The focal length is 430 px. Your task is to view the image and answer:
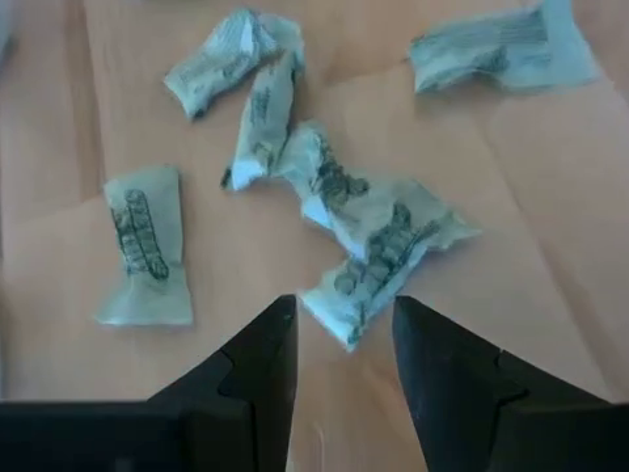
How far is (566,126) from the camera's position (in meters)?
0.137

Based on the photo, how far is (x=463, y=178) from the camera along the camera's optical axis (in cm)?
13.6

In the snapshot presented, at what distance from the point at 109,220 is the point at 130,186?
16 millimetres

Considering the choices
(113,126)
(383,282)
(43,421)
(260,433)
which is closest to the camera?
(43,421)

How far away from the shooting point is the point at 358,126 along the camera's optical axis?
0.147 meters

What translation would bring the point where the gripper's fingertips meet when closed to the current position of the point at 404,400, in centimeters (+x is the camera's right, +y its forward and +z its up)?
(1.7, 0.8, -2.6)

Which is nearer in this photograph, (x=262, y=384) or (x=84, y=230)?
(x=262, y=384)

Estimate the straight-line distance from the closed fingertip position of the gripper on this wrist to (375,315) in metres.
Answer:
0.019

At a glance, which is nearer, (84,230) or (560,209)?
(560,209)

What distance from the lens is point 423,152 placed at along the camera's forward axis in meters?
0.141

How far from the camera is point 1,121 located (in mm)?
171

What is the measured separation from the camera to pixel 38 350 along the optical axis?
0.137m

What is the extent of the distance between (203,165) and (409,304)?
9.0 cm

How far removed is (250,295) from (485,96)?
0.336 feet

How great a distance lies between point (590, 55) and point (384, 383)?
0.127 m

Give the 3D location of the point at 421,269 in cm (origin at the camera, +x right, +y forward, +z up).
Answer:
(3.2, 12.8, -1.0)

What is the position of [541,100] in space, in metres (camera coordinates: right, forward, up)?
(0.075, 0.141, 0.045)

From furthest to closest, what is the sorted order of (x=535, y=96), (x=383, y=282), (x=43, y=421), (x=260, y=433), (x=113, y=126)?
(x=113, y=126) → (x=535, y=96) → (x=383, y=282) → (x=260, y=433) → (x=43, y=421)

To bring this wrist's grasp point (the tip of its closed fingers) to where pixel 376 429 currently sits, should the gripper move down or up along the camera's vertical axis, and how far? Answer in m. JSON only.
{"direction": "down", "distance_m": 0.033}

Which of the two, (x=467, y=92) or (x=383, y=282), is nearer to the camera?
(x=383, y=282)

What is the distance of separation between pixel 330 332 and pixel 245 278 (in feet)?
0.105

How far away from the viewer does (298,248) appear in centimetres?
13.6

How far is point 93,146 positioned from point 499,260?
150 mm

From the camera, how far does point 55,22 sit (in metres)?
0.185

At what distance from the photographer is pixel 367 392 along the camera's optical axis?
0.120 metres

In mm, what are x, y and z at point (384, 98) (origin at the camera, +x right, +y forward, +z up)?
(24, 149, 48)

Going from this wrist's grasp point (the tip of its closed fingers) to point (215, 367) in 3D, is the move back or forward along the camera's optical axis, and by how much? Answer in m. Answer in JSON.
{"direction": "back", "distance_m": 0.041}
